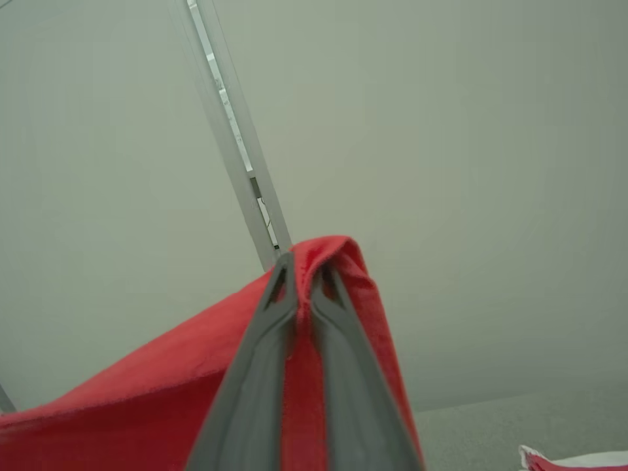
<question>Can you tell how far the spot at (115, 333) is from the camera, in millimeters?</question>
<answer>814 millimeters</answer>
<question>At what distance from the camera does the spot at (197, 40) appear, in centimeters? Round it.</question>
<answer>60 centimeters</answer>
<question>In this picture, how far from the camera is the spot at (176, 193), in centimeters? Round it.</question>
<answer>69 centimeters</answer>
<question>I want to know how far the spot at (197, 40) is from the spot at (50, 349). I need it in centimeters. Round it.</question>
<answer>92 centimeters</answer>
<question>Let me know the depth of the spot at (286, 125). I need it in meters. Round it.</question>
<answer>0.63 meters</answer>
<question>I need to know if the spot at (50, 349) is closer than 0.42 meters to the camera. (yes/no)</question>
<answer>no</answer>
